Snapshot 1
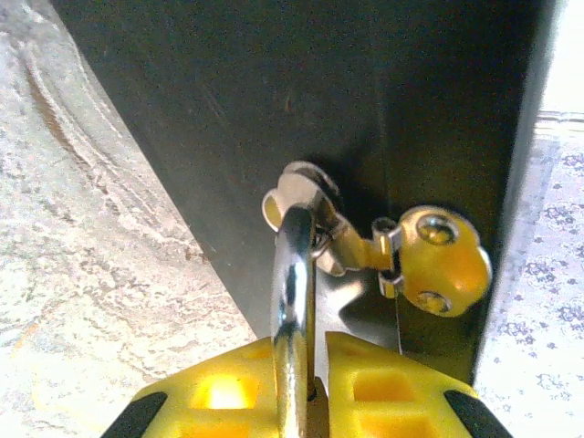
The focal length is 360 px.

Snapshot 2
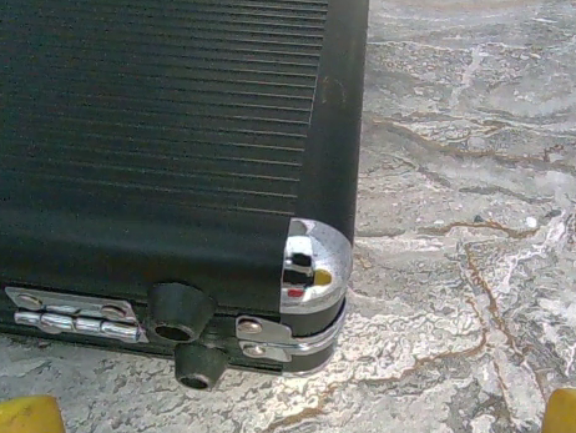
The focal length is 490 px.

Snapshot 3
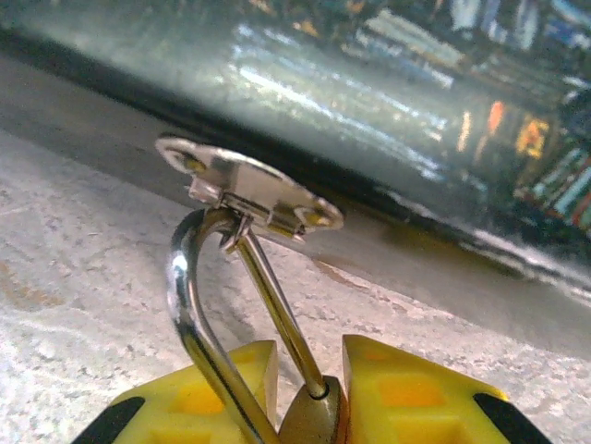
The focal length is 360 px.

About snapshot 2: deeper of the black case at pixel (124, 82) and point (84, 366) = point (84, 366)
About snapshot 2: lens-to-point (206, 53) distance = 136 millimeters
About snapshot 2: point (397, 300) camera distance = 169 millimeters
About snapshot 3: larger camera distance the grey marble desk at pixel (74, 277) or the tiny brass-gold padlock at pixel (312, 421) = the grey marble desk
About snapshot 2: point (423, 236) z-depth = 186 millimeters
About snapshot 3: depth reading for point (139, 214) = 113 millimeters
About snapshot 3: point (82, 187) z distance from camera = 111 millimeters
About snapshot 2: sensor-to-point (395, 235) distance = 186 millimeters
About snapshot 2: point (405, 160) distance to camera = 210 millimeters
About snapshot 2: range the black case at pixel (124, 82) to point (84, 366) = 88 millimeters
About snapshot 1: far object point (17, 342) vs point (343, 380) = point (17, 342)
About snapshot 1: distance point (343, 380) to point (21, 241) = 77 millimeters
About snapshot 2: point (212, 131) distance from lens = 120 millimeters
